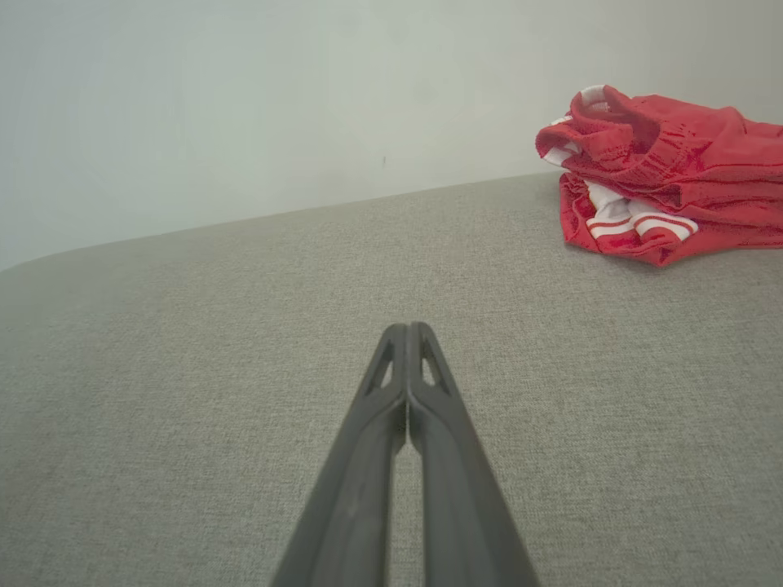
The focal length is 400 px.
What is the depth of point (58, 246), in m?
0.70
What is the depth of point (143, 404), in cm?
22.8
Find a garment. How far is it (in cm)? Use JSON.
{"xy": [692, 180], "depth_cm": 22.4}
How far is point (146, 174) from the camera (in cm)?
62.0
